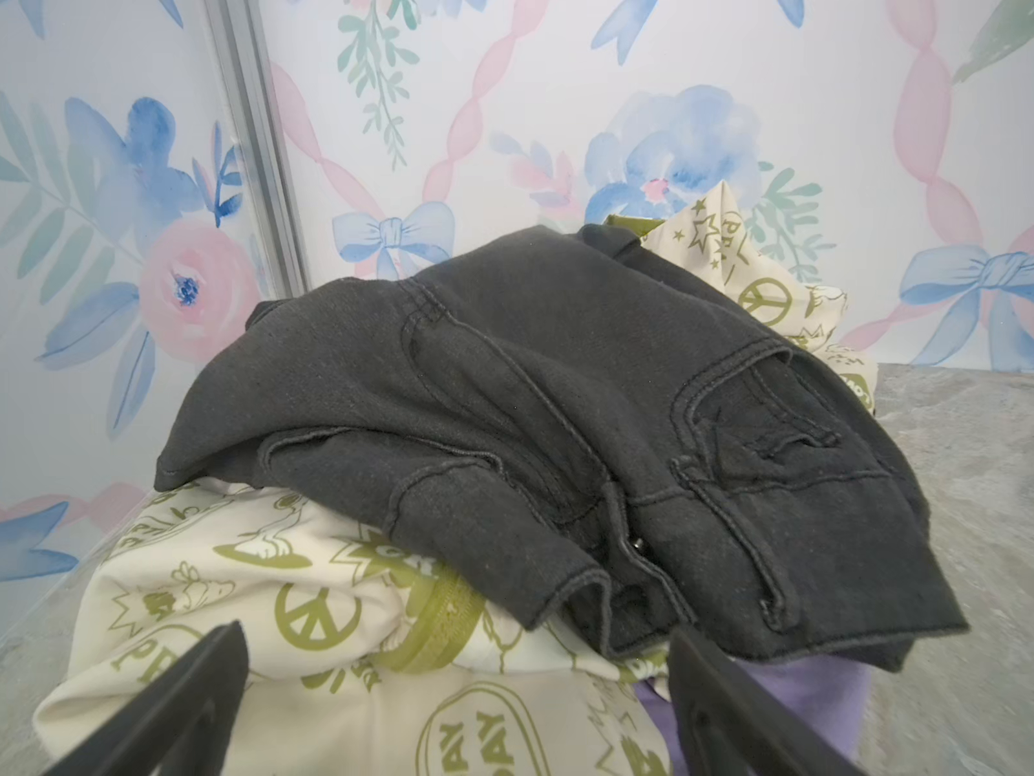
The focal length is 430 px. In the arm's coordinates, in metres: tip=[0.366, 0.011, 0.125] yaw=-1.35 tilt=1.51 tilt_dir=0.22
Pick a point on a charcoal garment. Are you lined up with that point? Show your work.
Charcoal garment: pixel (542, 408)
Going straight down, the gripper lands at: (456, 761)
Error right in the image ≈ 0.037 m
Error up in the image ≈ 0.087 m
Image right, in the arm's axes = (cos(yaw), sin(yaw)) = (cos(-1.35), sin(-1.35)) = (0.219, -0.976)
Image up, in the arm's axes = (-sin(yaw), cos(yaw)) = (0.976, 0.219)
Move = error right × image right + error up × image up = 0.037 × (0.219, -0.976) + 0.087 × (0.976, 0.219) = (0.093, -0.017) m
Goal = tip + move = (0.366, 0.011) + (0.093, -0.017) = (0.459, -0.006) m
Distance to move = √(0.093² + (-0.017)²) = 0.095 m
Lined up (within 0.02 m)? 0.095 ≥ 0.02, so no
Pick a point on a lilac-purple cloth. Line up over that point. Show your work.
Lilac-purple cloth: pixel (818, 685)
Going straight down, the gripper lands at: (456, 761)
Error right in the image ≈ 0.144 m
Error up in the image ≈ 0.037 m
Image right, in the arm's axes = (cos(yaw), sin(yaw)) = (cos(-1.35), sin(-1.35)) = (0.219, -0.976)
Image up, in the arm's axes = (-sin(yaw), cos(yaw)) = (0.976, 0.219)
Move = error right × image right + error up × image up = 0.144 × (0.219, -0.976) + 0.037 × (0.976, 0.219) = (0.068, -0.132) m
Goal = tip + move = (0.366, 0.011) + (0.068, -0.132) = (0.434, -0.121) m
Distance to move = √(0.068² + (-0.132)²) = 0.148 m
Lined up to begin with (within 0.02 m)? 0.148 ≥ 0.02, so no
